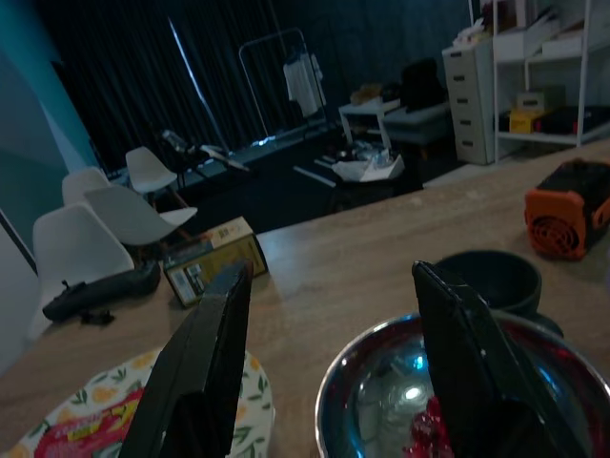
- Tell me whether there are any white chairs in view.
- Yes, there are.
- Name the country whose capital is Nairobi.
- Kenya
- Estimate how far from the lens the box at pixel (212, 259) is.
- 0.525 meters
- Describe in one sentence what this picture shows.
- A dim room seen past two dark gripper fingers, with a wooden table holding a patterned plate, a shiny metal bowl, a dark cup, a box and an orange and black device, and white chairs and shelves beyond.
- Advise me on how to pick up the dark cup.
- Grip it gently by the rim.
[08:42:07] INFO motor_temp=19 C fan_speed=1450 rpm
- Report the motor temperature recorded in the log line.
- The motor temperature was 19 C.
